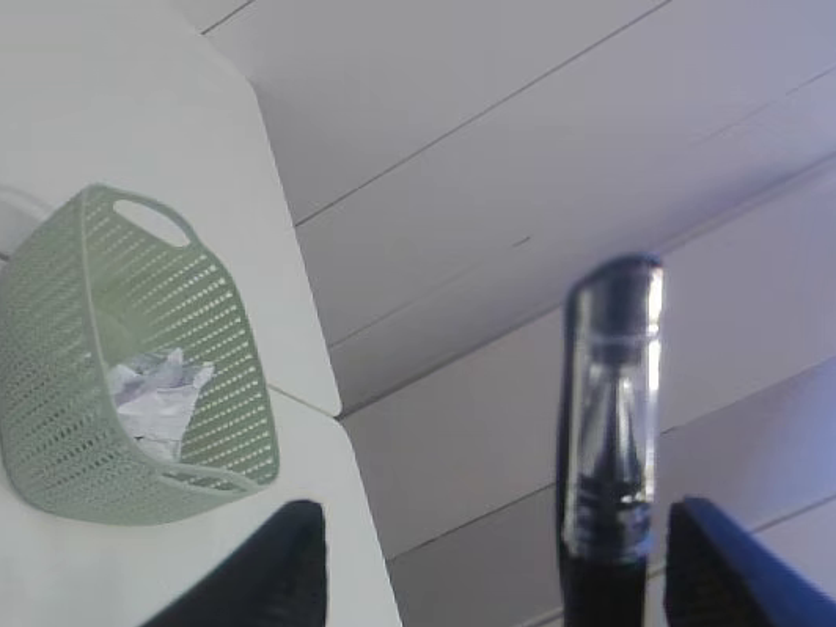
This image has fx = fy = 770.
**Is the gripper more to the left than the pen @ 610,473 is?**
Yep.

